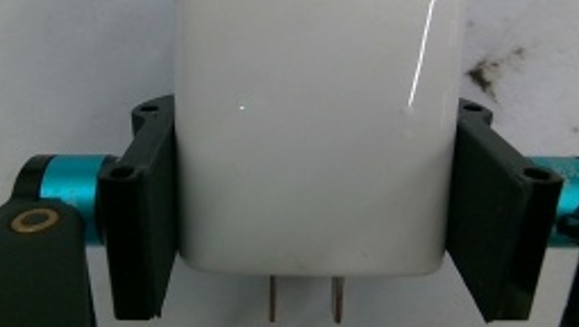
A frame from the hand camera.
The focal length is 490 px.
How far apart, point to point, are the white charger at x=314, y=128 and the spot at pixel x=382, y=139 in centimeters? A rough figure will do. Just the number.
1

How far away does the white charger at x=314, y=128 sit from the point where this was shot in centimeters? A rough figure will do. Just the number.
7

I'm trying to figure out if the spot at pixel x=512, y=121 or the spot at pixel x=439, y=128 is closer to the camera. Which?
spot at pixel x=439, y=128

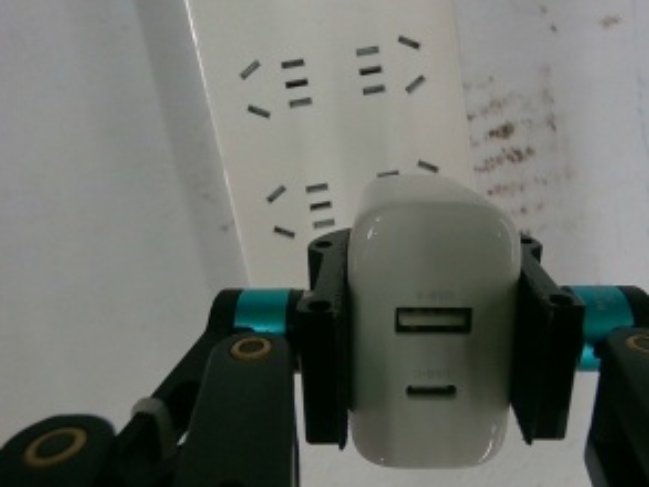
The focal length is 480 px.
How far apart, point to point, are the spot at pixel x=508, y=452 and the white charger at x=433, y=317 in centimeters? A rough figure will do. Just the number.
18

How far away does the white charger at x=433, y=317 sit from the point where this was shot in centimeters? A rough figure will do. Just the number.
8

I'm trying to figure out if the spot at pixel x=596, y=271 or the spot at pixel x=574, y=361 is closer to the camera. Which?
spot at pixel x=574, y=361

